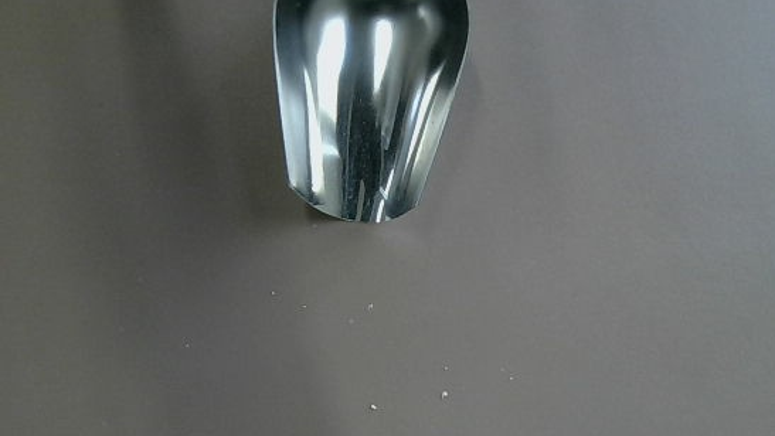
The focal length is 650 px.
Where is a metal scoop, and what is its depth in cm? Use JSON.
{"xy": [370, 9], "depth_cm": 33.4}
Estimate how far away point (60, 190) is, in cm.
35.4
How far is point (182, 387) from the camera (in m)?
0.356
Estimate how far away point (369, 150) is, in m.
0.341
